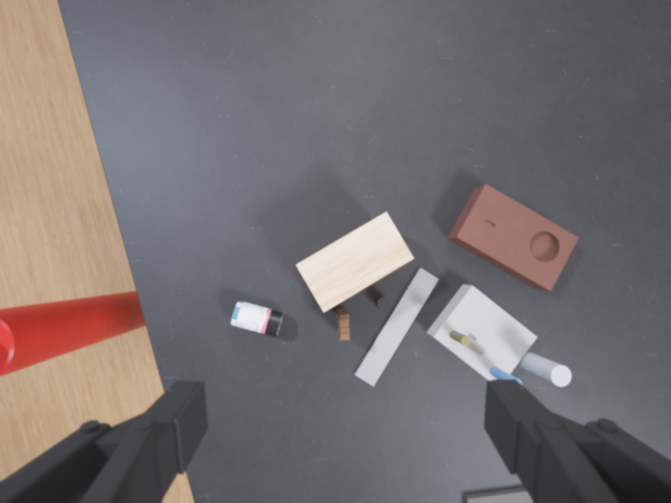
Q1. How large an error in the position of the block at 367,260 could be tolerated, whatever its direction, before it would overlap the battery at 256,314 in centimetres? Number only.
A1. 5

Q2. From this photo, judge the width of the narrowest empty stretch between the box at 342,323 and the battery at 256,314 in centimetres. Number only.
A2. 7

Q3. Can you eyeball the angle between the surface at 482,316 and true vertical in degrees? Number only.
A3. 90

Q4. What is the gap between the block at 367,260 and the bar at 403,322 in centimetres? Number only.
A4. 3

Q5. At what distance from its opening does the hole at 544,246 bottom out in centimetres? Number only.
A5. 1

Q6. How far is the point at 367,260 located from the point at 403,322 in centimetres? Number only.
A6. 13

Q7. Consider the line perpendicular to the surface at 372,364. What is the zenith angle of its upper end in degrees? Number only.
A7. 0

